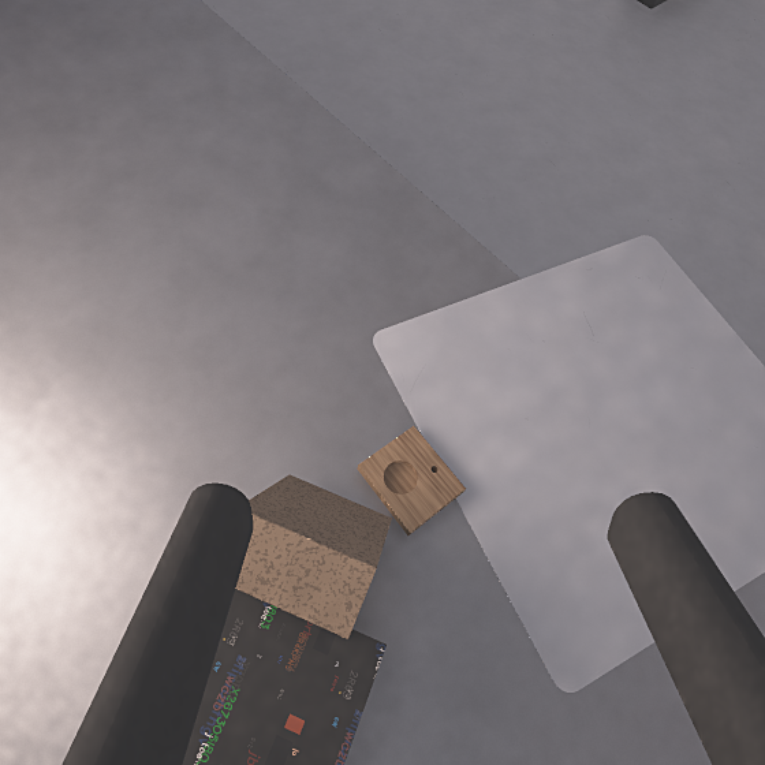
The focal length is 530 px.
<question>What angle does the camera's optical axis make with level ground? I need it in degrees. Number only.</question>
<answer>63</answer>
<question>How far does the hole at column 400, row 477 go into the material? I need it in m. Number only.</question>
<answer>0.006</answer>
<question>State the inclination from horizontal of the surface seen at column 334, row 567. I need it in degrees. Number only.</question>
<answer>29</answer>
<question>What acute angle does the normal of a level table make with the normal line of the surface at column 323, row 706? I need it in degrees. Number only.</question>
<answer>0</answer>
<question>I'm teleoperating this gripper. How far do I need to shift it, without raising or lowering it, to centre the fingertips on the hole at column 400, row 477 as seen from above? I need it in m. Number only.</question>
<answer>0.095</answer>
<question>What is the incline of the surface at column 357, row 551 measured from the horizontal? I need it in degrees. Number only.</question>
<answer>61</answer>
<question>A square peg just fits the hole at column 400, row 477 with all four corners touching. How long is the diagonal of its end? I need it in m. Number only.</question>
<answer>0.026</answer>
